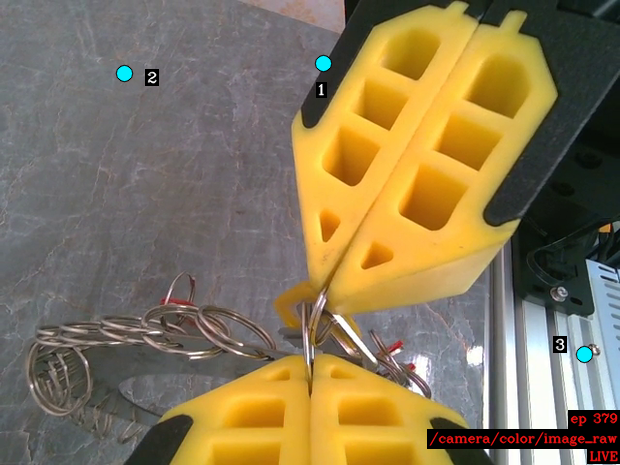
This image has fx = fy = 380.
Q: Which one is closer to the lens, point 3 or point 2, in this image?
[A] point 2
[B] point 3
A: B
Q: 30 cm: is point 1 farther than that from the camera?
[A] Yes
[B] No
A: A
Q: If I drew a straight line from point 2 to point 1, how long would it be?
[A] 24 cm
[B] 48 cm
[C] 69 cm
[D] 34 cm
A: A
